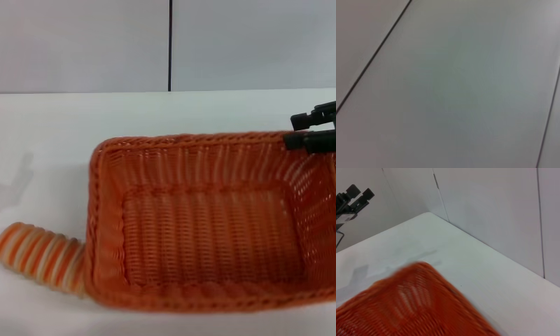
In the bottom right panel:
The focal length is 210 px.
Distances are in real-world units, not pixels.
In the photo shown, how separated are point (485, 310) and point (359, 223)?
3.371 feet

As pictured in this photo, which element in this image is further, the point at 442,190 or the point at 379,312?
the point at 442,190

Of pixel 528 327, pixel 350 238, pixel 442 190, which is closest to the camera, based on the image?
pixel 528 327

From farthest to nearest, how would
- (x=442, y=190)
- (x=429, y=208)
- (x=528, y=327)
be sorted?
(x=429, y=208)
(x=442, y=190)
(x=528, y=327)

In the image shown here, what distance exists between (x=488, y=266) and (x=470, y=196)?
178 millimetres

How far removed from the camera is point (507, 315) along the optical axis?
391 mm

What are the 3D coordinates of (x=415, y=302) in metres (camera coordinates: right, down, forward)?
(-0.072, 0.103, 0.440)

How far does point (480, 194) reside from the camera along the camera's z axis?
472mm

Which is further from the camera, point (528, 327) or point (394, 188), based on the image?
point (394, 188)

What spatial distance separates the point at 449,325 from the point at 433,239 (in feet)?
1.196

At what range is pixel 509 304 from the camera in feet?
1.340

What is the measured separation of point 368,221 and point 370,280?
2.330 feet

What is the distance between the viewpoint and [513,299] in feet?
1.362

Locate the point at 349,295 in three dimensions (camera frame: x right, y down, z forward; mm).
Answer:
(-278, 118, 589)

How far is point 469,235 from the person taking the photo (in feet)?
2.153

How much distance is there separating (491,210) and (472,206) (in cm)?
7.9

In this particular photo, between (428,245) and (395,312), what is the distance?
299mm

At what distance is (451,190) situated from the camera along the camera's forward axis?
23.68 inches

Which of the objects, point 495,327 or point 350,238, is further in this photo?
point 350,238

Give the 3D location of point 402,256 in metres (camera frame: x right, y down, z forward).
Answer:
(-0.152, 0.013, 0.676)

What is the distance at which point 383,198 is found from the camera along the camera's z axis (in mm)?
1232

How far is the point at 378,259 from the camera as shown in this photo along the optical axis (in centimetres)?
70.7

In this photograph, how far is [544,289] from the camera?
1.353 feet
